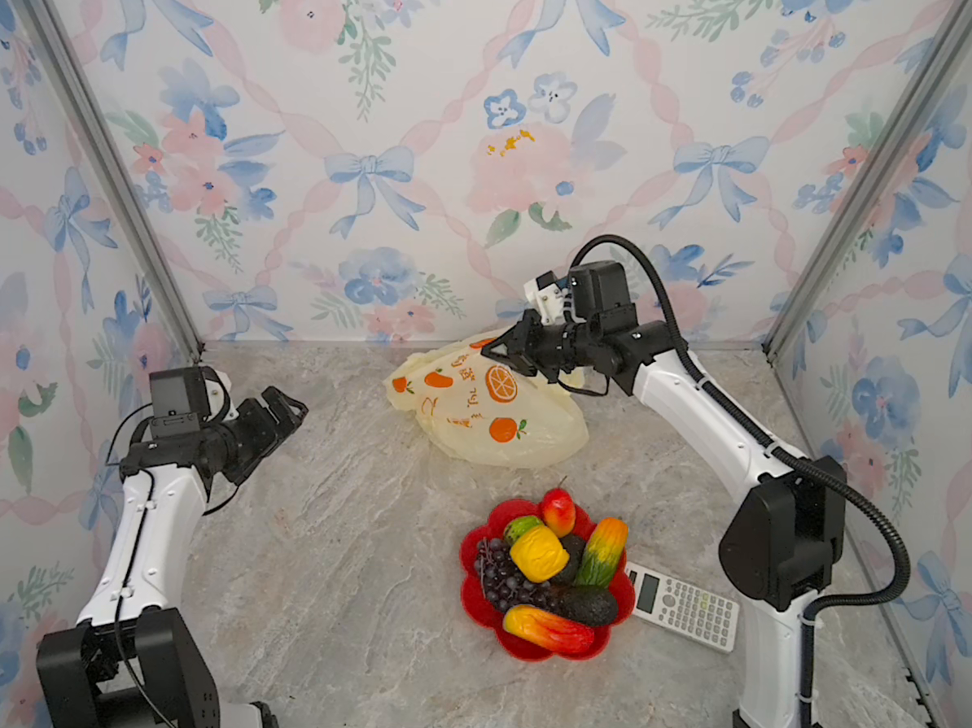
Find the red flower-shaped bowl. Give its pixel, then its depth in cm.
(475, 603), 86.6 cm
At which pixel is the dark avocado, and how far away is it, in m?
(593, 604), 0.829 m
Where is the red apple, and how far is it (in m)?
(559, 508), 0.917 m
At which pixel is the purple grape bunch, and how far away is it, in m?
(501, 580), 0.883 m
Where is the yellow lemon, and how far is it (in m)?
(540, 555), 0.833 m
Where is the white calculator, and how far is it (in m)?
(709, 618), 0.876 m
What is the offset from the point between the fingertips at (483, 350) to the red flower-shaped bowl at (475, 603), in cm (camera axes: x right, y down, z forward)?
-1.2, 36.3, -1.4
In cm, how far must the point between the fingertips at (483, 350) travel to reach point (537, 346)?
10.7
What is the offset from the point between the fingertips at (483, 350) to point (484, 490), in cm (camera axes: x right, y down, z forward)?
1.1, 22.5, 15.4
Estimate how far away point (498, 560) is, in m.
0.89
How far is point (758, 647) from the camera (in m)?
0.62
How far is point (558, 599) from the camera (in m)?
0.86
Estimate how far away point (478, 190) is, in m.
1.03
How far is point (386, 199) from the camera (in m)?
1.04
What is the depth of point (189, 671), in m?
0.43
